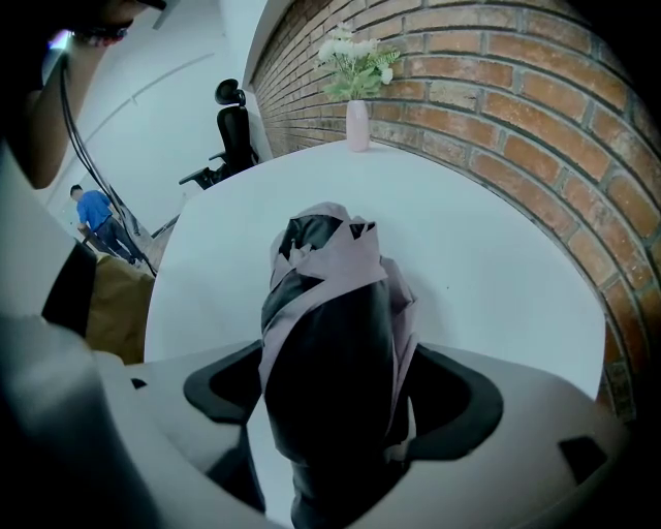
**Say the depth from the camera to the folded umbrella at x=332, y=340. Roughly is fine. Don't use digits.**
seventy-four millimetres

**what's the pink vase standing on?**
the white table

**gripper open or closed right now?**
It's partly open, with its fingers on either side of the black and mauve bundle.

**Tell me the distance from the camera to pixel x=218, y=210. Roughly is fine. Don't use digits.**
two hundred fifty-five millimetres

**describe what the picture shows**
A wrist-camera view of a black and mauve folded umbrella between two black gripper fingers over a white table, with a vase of white flowers, a brick wall, an office chair and a person in a blue shirt behind.

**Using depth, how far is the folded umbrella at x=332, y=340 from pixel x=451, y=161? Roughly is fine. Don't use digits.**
four hundred nine millimetres

